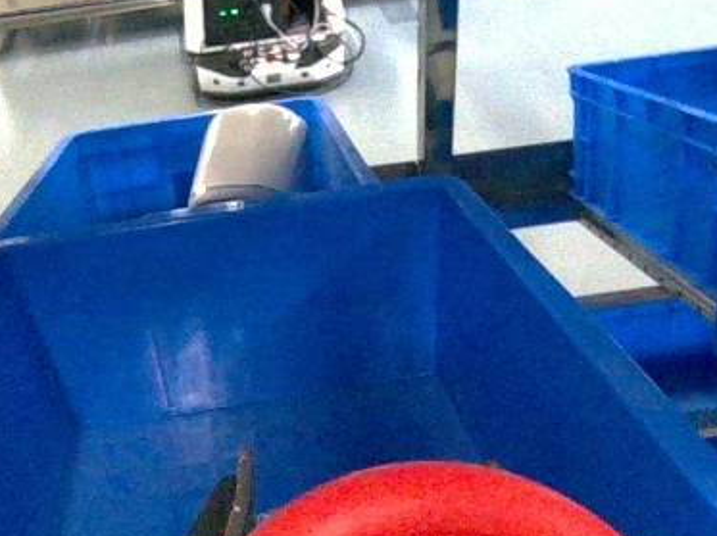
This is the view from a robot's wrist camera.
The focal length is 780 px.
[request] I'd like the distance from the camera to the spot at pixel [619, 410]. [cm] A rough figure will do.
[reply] 33cm
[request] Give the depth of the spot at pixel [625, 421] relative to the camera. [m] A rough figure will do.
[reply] 0.33m
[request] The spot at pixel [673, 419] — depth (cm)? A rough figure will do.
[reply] 32cm
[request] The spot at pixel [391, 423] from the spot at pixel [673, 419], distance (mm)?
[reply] 301mm
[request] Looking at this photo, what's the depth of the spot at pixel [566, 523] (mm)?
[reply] 67mm
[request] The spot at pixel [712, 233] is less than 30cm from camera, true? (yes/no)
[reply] no
